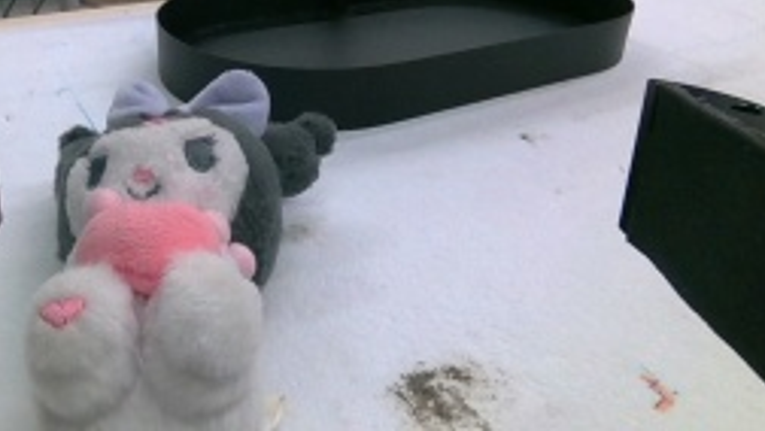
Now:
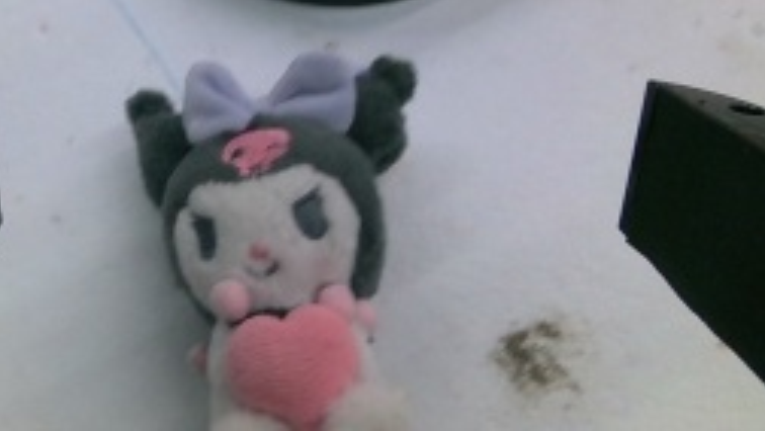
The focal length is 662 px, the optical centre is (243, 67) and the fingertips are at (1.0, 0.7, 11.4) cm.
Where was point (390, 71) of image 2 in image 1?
[309, 122]
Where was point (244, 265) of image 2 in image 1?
[126, 185]
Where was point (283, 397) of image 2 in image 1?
[129, 244]
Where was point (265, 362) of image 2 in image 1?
[118, 219]
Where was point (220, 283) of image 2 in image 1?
[97, 191]
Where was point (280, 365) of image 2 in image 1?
[133, 221]
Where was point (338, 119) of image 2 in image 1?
[249, 123]
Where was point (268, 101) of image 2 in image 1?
[188, 106]
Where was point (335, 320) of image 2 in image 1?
[200, 216]
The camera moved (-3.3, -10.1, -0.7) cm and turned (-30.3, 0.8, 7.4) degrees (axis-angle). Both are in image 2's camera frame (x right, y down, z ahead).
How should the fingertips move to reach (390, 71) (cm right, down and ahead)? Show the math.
Match in image 1: (309, 122)
Lens distortion: small
Without the rotation = (309, 122) rotated by (30.3, -0.8, -7.4) degrees = (289, -258)
Shift in y = -258 - 71 = -329 px
Pixels from centre = -258 - 67 = -325 px
Depth = (focal length * move down - pixels from centre * move ahead) / shift = (662 * (-10.1) - (-325) * (-0.7)) / (-329) = (-6686.2 - 227.5) / (-329) = -6913.7 / (-329) = 21.0 cm
Right of the camera = (x - centre x) * depth / focal length = (390 - 243) * 21.0 / 662 = 4.7 cm
Down from the camera = (y - centre y) * depth / focal length = (71 - 67) * 21.0 / 662 = 0.1 cm
Offset = (right, down, depth) - fingertips = (4.7, 0.1, 21.0) - (1.0, 0.7, 11.4) = (3.7, -0.6, 9.6) cm
Is that point where the fingertips would close? no
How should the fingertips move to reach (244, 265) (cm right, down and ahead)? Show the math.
Match in image 1: (126, 185)
Lens distortion: small
Without the rotation = (126, 185) rotated by (30.3, -0.8, -7.4) degrees = (104, -159)
Shift in y = -159 - 265 = -424 px
Pixels from centre = -159 - 67 = -226 px
Depth = (focal length * move down - pixels from centre * move ahead) / shift = (662 * (-10.1) - (-226) * (-0.7)) / (-424) = (-6686.2 - 158.2) / (-424) = -6844.4 / (-424) = 16.1 cm
Right of the camera = (x - centre x) * depth / focal length = (244 - 243) * 16.1 / 662 = 0.0 cm
Down from the camera = (y - centre y) * depth / focal length = (265 - 67) * 16.1 / 662 = 4.8 cm
Offset = (right, down, depth) - fingertips = (0.0, 4.8, 16.1) - (1.0, 0.7, 11.4) = (-1.0, 4.1, 4.7) cm
Is that point where the fingertips would close? no
